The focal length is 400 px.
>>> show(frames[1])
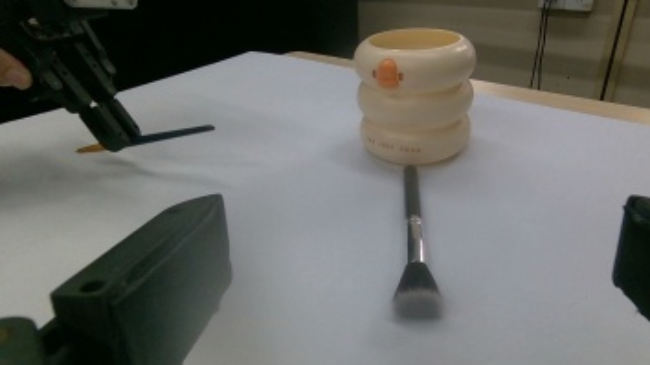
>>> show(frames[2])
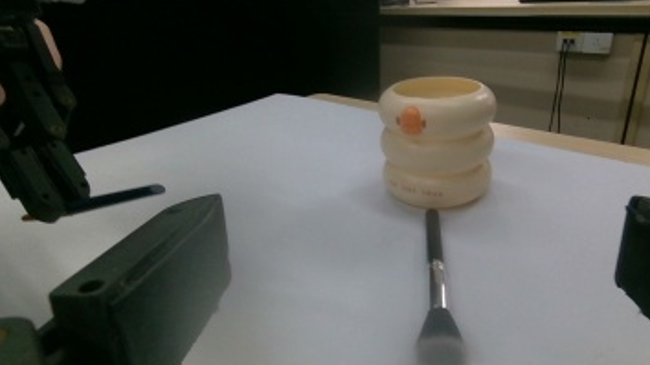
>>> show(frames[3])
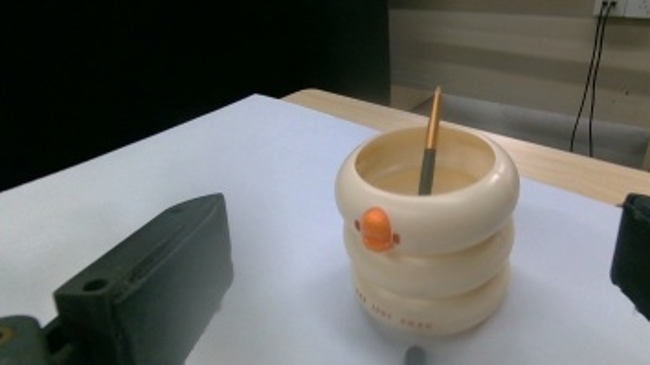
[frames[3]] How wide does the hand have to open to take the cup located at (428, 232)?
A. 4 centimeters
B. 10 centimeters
B. 10 centimeters
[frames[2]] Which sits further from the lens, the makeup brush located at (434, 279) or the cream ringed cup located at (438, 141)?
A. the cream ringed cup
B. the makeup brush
A. the cream ringed cup
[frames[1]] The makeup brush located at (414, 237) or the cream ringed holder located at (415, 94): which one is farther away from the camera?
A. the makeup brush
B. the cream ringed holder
B. the cream ringed holder
